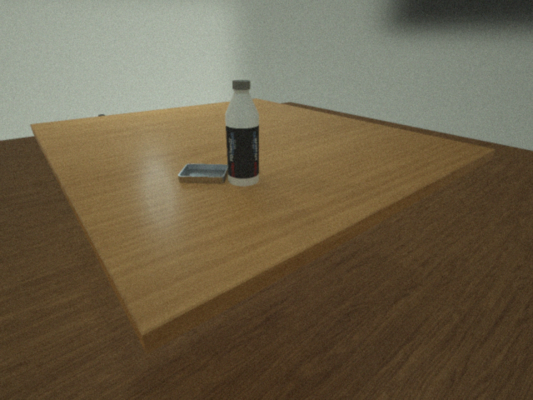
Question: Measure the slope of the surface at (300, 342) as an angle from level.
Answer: 0 degrees

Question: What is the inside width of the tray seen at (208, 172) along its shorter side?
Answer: 6.4 cm

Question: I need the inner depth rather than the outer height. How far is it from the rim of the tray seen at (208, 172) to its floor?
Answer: 1.2 cm

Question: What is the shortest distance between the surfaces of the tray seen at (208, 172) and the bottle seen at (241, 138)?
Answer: 0.5 cm

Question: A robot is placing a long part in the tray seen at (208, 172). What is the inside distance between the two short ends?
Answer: 8.3 cm

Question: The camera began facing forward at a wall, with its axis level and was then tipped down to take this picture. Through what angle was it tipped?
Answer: 27 degrees

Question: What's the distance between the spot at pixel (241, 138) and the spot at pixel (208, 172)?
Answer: 13.2 cm

